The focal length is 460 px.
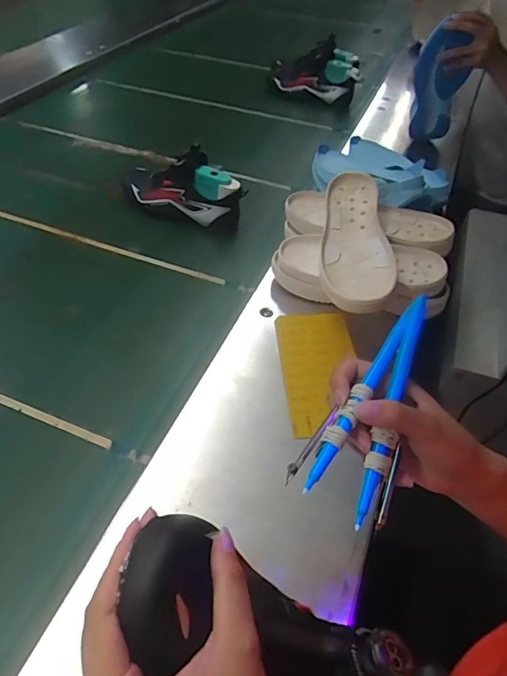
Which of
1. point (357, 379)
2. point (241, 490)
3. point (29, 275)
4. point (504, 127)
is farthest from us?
point (504, 127)

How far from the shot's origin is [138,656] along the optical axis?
20.0 cm

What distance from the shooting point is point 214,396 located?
1.827 ft

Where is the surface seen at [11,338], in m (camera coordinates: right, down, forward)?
(-0.343, 0.000, 0.652)

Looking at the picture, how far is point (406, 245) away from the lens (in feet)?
2.096

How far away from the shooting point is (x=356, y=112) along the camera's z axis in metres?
1.368

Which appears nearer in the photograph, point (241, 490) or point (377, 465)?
point (377, 465)

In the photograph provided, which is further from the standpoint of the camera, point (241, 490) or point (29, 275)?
point (29, 275)

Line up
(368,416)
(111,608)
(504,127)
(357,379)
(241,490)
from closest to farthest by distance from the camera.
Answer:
(111,608)
(368,416)
(357,379)
(241,490)
(504,127)

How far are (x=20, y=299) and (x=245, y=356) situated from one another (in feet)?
1.177

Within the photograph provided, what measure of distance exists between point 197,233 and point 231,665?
2.256ft

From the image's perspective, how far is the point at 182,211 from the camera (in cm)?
79.9

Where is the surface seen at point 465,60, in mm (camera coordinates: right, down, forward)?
(376, -493, 819)

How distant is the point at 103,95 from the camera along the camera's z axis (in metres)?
1.216

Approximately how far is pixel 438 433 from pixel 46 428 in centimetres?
43.3

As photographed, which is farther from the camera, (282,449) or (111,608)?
(282,449)

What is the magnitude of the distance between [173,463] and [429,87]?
0.819 metres

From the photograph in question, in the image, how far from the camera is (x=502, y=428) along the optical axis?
63.1 cm

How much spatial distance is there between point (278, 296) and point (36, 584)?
0.453m

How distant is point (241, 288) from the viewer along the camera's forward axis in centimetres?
71.0

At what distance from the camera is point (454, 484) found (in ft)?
1.083

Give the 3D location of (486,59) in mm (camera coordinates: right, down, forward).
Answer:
(417, -498, 827)

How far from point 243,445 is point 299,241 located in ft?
1.062
